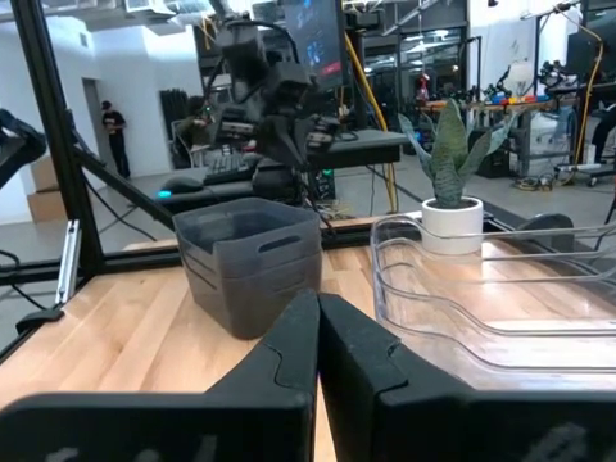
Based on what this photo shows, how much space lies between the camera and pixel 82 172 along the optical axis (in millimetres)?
697

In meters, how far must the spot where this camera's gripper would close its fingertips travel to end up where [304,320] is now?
0.025

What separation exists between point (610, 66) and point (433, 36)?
167.6 centimetres

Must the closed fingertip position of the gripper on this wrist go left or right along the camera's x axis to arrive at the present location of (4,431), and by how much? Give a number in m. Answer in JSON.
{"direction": "left", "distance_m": 0.029}

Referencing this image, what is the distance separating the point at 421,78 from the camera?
4.686m

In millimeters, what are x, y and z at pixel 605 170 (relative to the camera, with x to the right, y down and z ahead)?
(2500, -514, 3630)

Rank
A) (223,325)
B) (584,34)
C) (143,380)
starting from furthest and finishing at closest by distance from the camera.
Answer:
(584,34) > (223,325) > (143,380)

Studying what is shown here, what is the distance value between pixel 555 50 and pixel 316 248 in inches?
178.42

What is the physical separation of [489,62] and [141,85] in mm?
3980

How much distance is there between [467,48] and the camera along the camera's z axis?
180.48 inches

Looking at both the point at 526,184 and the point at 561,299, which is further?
the point at 526,184

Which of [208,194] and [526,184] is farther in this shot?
[526,184]

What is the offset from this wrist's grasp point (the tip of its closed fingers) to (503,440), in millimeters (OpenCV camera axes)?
(13, -1, -72)

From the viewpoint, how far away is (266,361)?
66 mm

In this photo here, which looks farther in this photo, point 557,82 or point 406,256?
point 557,82

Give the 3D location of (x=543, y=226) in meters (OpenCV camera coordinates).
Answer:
(0.363, -0.007, 0.662)

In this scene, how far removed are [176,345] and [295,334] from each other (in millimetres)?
454

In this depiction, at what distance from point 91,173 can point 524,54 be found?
15.493 ft

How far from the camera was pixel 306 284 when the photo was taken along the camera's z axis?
490 millimetres

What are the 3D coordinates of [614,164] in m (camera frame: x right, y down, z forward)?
(2.609, -0.564, 3.681)

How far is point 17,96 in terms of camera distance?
4.339m

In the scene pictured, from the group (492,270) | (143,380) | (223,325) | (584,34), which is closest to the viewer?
(143,380)

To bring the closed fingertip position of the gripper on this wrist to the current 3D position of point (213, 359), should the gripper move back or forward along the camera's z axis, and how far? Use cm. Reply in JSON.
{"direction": "forward", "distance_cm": 34.5}

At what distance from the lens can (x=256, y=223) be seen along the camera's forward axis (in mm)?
596

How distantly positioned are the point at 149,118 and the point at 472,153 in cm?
509.7

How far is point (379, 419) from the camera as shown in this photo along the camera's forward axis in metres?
0.061

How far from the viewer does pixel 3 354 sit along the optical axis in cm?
49.7
